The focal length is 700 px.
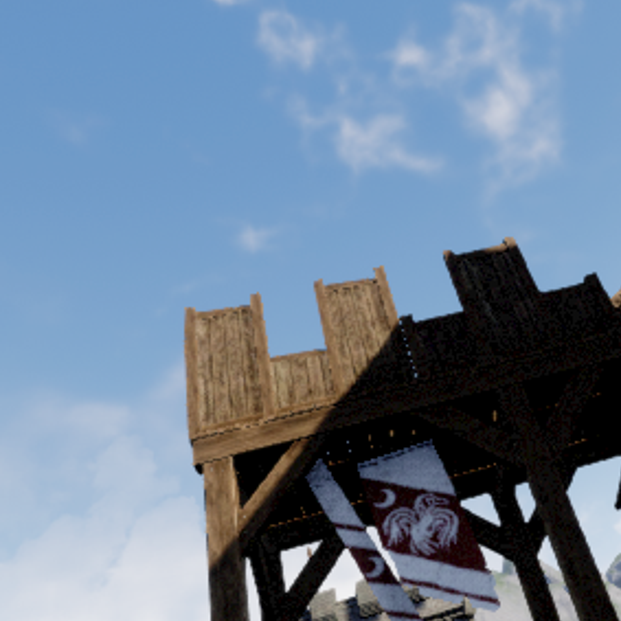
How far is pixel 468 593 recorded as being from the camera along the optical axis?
7952 mm

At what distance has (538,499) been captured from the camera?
8122 millimetres

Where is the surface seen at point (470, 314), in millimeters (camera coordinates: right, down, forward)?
(2375, 46, 9928)

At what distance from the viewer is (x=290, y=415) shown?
9.43 metres

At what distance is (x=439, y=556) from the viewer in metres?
8.45

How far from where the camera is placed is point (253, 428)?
30.9ft

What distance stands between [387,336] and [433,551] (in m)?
2.98

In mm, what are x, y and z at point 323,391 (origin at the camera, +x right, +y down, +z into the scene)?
(279, 1054, 9670)

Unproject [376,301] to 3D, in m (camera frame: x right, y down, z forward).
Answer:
(1.06, -0.16, 10.48)

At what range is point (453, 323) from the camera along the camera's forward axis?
32.6 ft

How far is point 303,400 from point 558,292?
13.0ft

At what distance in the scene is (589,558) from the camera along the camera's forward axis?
758cm

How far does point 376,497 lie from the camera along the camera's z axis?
9.46 metres

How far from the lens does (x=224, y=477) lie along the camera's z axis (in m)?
9.11
